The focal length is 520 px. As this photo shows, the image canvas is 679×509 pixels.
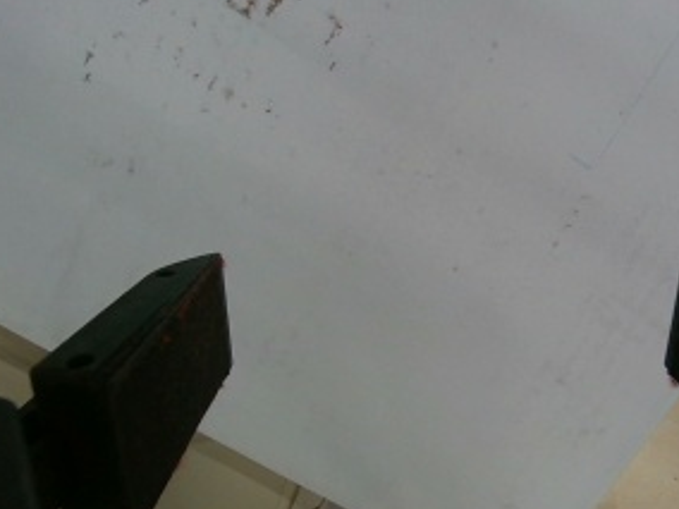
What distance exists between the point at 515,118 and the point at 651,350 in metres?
0.162

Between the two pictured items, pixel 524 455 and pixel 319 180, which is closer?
pixel 319 180

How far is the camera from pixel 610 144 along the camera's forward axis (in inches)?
10.69

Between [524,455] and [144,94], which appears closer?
[144,94]

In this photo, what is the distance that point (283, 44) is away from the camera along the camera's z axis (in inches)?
11.05

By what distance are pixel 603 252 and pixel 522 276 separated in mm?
49

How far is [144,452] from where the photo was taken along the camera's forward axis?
72 mm

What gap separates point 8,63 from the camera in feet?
0.983

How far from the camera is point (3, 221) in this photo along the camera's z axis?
0.319 meters

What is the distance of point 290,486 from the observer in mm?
463

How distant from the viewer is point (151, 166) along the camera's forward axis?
0.302 meters

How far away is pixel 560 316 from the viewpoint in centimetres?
29.5

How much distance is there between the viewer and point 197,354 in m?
0.087

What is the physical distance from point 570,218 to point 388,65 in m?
0.133

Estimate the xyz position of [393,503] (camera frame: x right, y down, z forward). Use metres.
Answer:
(0.035, 0.160, 0.333)

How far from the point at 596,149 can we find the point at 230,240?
0.697 feet

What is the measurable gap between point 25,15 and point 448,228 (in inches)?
10.00

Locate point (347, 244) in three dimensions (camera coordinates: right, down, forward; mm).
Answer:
(6, -6, 300)

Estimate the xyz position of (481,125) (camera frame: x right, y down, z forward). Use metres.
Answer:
(0.078, -0.071, 0.278)

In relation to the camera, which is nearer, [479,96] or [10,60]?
[479,96]

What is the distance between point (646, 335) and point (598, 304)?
36mm
